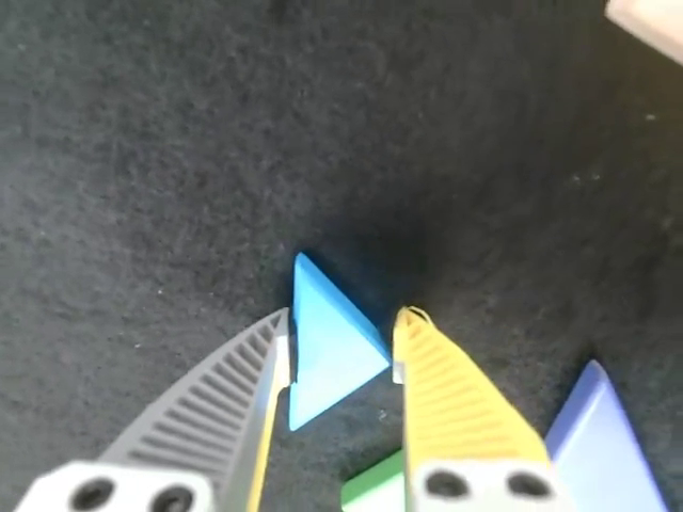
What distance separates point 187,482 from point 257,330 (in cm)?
3.6

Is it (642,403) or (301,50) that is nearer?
(301,50)

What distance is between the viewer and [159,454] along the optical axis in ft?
0.255

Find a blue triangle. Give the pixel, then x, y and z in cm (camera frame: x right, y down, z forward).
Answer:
(326, 348), at (-0.1, 2.1, 10.5)

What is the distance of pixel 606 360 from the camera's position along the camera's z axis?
0.373ft

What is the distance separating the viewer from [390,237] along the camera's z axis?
10.1 centimetres

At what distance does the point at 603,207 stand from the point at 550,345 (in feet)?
0.111

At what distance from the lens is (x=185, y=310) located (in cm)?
11.0

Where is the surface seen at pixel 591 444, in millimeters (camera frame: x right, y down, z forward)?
(62, 46, 116)

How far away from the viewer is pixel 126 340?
114 mm

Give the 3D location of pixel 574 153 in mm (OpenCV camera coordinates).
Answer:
(47, -18, 93)

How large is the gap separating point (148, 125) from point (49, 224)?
0.102 feet

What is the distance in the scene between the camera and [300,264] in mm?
100

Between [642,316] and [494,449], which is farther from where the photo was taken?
[642,316]

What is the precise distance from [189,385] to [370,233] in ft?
0.152

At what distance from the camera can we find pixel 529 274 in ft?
0.342

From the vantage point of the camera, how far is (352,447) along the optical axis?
12.8 centimetres

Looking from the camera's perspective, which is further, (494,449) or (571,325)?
(571,325)
